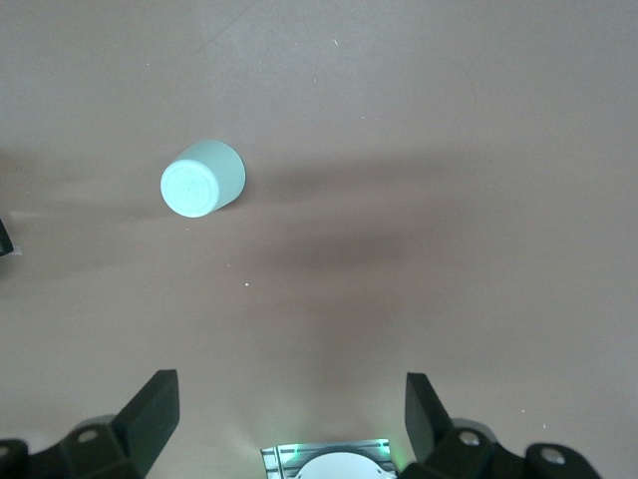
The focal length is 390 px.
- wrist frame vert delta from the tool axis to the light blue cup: Up 0.09 metres.
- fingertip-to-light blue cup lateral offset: Left 0.10 metres.
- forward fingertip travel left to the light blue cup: 0.21 metres.
